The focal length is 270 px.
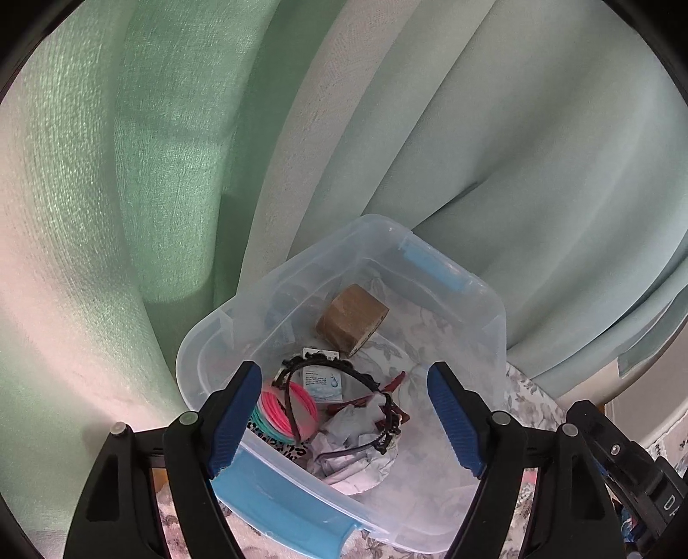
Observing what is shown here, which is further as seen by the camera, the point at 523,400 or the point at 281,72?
the point at 523,400

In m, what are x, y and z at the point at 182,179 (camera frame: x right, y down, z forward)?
(-0.128, -0.093, 0.169)

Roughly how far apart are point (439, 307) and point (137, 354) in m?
0.349

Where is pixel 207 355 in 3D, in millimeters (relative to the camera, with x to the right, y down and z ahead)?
(-79, 35, 138)

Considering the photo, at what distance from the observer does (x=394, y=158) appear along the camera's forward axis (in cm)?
29.5

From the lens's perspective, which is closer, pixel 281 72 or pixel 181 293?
pixel 281 72

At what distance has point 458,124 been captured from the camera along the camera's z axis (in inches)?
9.96

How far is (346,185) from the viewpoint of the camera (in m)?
0.256

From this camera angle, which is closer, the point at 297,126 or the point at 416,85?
the point at 297,126

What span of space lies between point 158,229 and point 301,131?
0.144m

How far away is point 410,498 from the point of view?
241 millimetres

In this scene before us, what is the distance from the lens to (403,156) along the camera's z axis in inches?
11.50

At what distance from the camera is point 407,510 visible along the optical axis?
0.228m

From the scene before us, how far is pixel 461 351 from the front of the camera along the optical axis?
0.449 metres

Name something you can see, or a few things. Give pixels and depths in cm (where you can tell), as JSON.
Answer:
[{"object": "small white packet", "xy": [319, 381], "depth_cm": 27.0}, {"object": "black headband", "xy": [370, 381]}, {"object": "clear plastic bin", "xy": [494, 310]}]

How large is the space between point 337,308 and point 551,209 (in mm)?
323

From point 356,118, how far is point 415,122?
0.082 metres

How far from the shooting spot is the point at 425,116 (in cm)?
25.1
